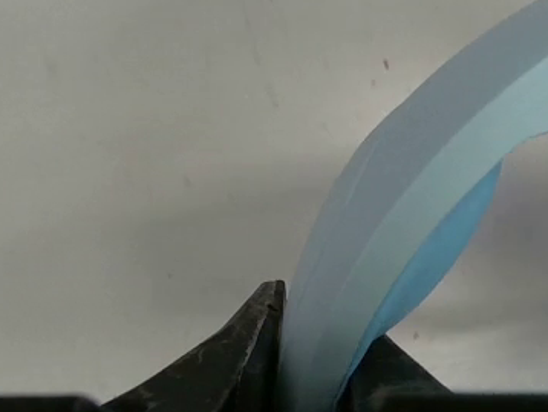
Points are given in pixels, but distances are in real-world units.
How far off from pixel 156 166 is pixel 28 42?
3.75 inches

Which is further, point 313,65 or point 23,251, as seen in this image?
point 23,251

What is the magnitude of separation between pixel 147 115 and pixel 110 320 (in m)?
0.115

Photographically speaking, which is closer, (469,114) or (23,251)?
(469,114)

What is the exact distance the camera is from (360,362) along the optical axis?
0.091 meters

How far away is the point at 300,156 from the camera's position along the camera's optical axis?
12.70 inches

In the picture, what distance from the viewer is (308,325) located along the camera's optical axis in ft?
0.290

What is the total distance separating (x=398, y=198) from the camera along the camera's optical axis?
8.0 cm

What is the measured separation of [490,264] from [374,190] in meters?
0.250

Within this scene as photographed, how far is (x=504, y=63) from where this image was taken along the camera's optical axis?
0.080m

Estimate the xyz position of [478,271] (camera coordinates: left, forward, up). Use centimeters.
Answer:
(-11.0, 31.3, -3.5)

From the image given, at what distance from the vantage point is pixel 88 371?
34.4 cm

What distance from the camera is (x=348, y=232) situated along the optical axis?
0.286 feet

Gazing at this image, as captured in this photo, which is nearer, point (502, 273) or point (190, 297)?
point (502, 273)

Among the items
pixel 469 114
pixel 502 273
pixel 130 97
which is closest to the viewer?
pixel 469 114

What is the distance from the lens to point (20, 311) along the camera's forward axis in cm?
34.7

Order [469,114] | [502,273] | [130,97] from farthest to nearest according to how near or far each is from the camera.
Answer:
[130,97] > [502,273] > [469,114]

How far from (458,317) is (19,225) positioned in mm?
246

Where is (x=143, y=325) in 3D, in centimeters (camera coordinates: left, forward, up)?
(7.2, 33.8, -6.6)

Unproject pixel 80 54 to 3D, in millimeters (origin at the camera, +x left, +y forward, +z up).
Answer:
(102, 335, 81)

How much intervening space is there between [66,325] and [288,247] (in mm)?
132

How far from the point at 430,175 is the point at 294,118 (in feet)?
0.809

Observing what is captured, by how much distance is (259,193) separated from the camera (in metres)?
0.326
